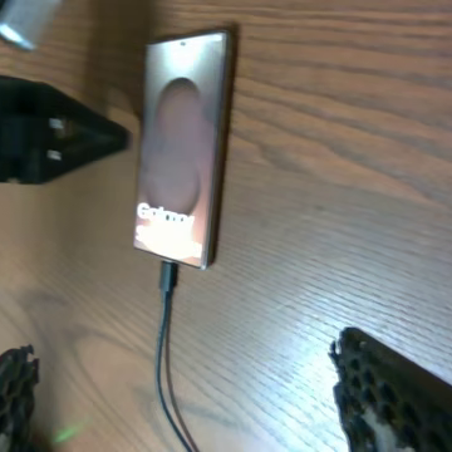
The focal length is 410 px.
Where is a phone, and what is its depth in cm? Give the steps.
Pixel: (188, 60)
Opposite edges: (175, 259), (191, 35)
Apparent span = sqrt((191 - 175)^2 + (259 - 35)^2) = 225 px
Real span: about 15.9 cm
Depth = focal length * real span / apparent span = 410 * 15.9 / 225 = 29.0 cm
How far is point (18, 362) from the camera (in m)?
0.091
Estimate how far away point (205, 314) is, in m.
0.302
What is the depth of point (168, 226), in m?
0.308
